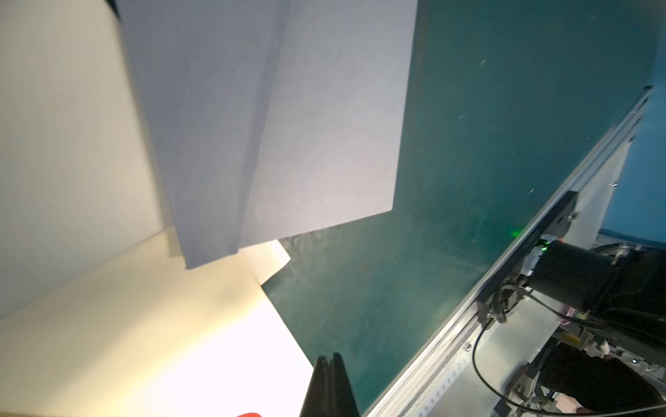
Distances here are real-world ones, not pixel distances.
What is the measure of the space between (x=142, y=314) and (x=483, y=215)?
0.782 feet

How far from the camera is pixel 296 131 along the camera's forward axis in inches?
3.69

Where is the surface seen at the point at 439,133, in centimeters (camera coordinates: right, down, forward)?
(6.6, -5.1, 13.8)

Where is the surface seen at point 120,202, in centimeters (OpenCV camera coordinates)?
(-6.5, -0.7, 7.2)

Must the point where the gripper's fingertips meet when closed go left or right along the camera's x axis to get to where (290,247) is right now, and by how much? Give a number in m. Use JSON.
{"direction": "left", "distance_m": 0.018}

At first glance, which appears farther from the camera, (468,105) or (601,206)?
(601,206)

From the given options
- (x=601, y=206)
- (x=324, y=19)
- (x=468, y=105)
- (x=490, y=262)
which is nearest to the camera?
(x=324, y=19)

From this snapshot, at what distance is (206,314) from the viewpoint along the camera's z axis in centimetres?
10.0

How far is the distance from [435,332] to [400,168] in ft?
0.598

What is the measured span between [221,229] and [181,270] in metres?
0.020

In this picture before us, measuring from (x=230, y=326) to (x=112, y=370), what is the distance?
4.3 centimetres

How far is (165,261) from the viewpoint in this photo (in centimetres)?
8.5

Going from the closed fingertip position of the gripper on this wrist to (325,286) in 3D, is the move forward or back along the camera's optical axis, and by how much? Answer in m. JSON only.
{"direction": "forward", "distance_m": 0.037}

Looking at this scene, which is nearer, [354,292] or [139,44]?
[139,44]

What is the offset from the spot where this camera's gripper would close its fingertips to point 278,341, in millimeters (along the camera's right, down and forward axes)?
(-28, 9, 33)

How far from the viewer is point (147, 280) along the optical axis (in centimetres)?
8.4

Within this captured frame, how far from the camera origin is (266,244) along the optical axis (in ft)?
0.342

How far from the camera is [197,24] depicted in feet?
0.224

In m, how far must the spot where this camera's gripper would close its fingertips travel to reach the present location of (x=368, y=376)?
0.127

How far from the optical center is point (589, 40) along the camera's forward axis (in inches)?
7.61

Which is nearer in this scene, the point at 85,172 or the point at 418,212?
the point at 85,172

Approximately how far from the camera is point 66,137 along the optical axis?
0.204 feet

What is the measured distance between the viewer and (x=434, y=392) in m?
0.297

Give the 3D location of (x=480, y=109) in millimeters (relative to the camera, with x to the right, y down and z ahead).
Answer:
(99, -70, 150)

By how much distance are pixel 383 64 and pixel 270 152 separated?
64 mm

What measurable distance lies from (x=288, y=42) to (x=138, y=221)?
7.6 centimetres

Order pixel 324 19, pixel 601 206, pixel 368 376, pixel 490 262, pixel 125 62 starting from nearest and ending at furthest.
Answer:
pixel 125 62 < pixel 324 19 < pixel 368 376 < pixel 490 262 < pixel 601 206
